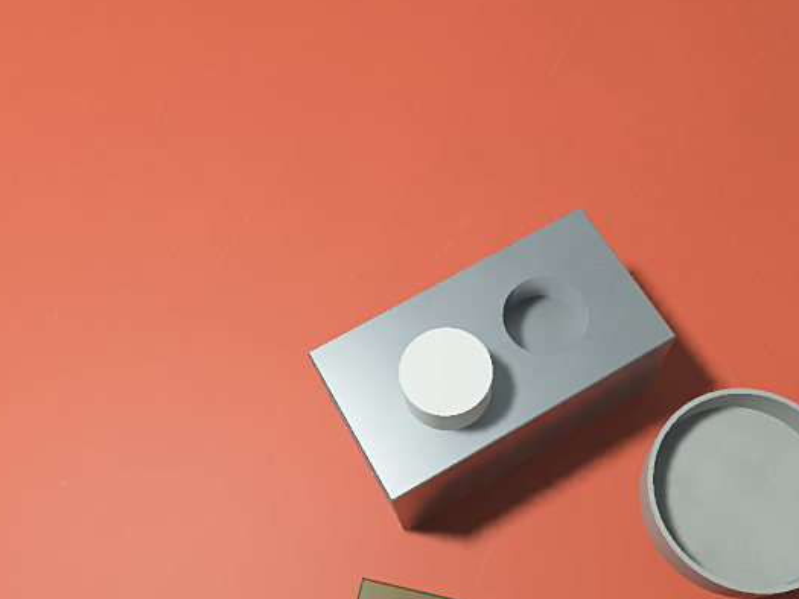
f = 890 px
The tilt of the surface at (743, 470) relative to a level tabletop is 0 degrees.
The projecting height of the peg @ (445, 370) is 1.6 centimeters.
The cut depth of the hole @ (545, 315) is 1.6 centimeters.
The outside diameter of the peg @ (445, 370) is 3.0 centimeters.
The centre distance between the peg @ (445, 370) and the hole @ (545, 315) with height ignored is 4.2 centimeters.
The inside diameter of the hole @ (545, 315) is 3.0 centimeters.
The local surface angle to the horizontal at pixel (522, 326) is 0 degrees.
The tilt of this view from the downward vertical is 25 degrees.
